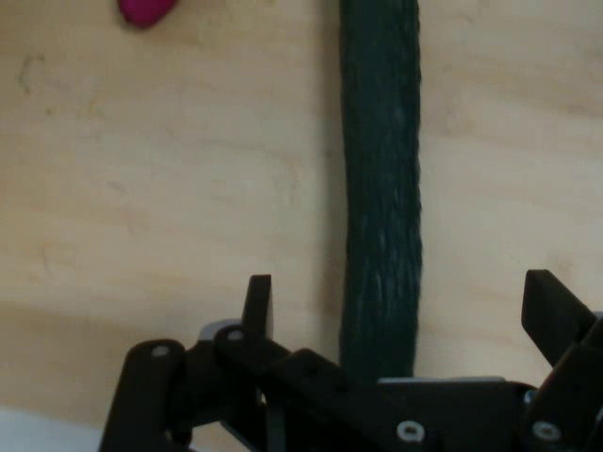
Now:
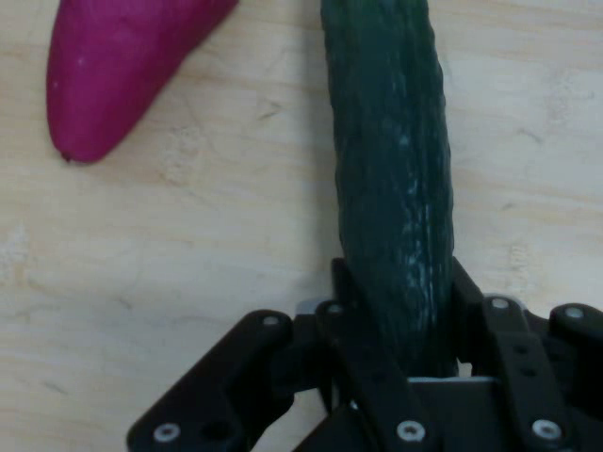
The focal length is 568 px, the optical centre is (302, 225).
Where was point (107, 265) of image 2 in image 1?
[155, 102]
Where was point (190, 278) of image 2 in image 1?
[215, 112]
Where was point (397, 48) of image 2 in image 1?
out of view
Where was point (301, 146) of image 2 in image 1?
[298, 21]
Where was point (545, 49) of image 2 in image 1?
out of view
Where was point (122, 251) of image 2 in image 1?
[165, 93]
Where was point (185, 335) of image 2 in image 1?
[211, 151]
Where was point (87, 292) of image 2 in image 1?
[140, 120]
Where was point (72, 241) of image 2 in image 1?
[129, 85]
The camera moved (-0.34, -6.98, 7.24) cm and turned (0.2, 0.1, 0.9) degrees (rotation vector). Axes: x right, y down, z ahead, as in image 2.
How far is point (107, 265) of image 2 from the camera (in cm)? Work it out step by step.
Same point in image 1: (155, 102)
Lens distortion: small
With the camera's turn undone = (155, 102) rotated by (-0.2, -0.1, -0.9) degrees = (152, 106)
Disparity in y = 106 - 265 = -159 px
Pixels from centre = 106 - 225 = -119 px
Depth = (focal length · move down - pixels from centre · move ahead) / disparity = (568 · (-6.98) - (-119) · 7.24) / (-159) = (-3964.64 - (-861.56)) / (-159) = -3103.08 / (-159) = 19.5 cm
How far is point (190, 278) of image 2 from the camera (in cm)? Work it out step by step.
Same point in image 1: (215, 112)
Lens distortion: small
With the camera's turn undone = (215, 112) rotated by (-0.2, -0.1, -0.9) degrees = (212, 115)
Disparity in y = 115 - 278 = -163 px
Pixels from centre = 115 - 225 = -110 px
Depth = (focal length · move down - pixels from centre · move ahead) / disparity = (568 · (-6.98) - (-110) · 7.24) / (-163) = (-3964.64 - (-796.4)) / (-163) = -3168.24 / (-163) = 19.4 cm
